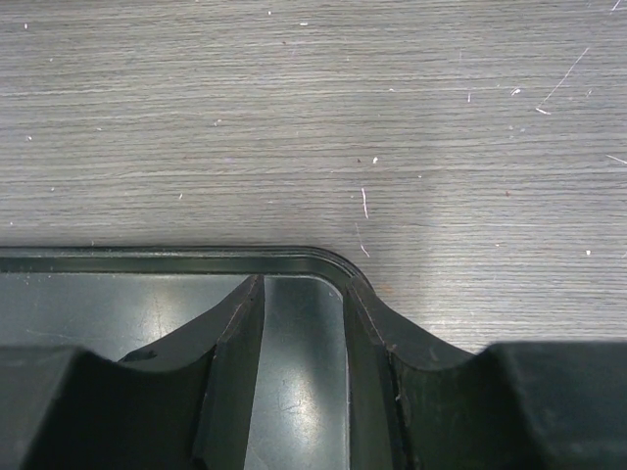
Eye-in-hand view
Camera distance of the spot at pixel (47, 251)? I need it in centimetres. 20.2 centimetres.
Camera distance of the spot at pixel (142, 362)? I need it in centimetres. 7.2 centimetres.
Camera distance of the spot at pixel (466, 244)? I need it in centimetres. 20.9 centimetres.
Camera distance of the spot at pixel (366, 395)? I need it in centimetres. 8.8 centimetres.
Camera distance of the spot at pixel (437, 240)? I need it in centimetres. 21.0 centimetres.
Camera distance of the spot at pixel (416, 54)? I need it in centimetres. 21.7 centimetres.
